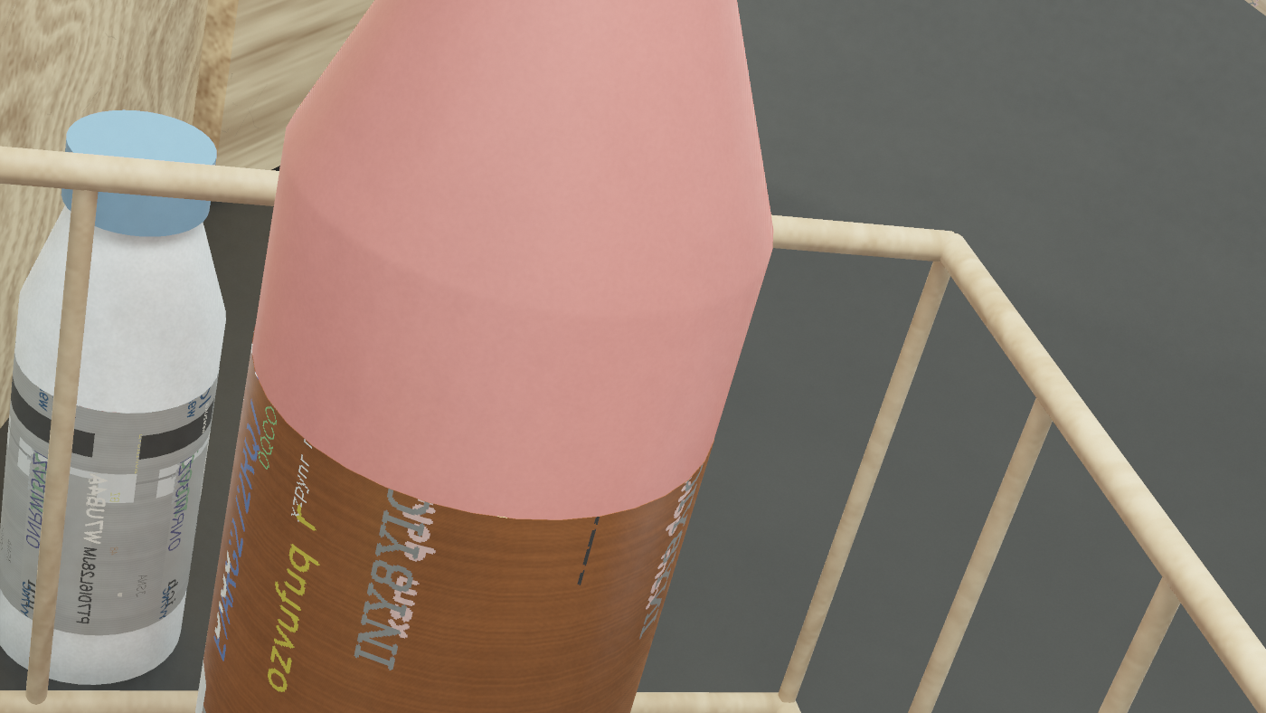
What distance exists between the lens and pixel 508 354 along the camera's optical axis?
27.1cm

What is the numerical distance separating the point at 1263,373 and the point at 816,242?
0.37 metres

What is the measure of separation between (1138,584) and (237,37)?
0.32 meters

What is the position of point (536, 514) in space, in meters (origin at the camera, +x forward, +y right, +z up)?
(0.287, -0.014, -0.023)

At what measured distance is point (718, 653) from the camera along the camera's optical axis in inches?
20.10

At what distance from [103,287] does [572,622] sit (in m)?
0.15

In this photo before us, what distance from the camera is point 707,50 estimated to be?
27.2 centimetres

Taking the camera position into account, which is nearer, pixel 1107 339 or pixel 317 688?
pixel 317 688

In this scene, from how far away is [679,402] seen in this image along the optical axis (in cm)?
28.9

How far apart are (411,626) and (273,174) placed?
0.371 ft

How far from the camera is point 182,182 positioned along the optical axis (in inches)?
14.43

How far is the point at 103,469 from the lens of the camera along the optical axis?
417 millimetres

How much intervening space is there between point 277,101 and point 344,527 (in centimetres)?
38.5

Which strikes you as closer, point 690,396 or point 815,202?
point 690,396

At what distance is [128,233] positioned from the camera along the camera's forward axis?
1.293 ft

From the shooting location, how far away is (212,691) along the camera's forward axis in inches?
13.08

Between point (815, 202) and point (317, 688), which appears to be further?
point (815, 202)

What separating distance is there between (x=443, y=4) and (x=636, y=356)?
0.06 m

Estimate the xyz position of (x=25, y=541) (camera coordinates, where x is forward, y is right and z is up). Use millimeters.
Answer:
(431, -134, -41)

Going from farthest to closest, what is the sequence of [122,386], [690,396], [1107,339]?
[1107,339] → [122,386] → [690,396]

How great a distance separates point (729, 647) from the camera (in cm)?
51.4

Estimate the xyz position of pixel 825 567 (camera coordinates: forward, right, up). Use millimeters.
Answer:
(468, 46, -50)

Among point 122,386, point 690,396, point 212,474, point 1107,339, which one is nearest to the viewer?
point 690,396
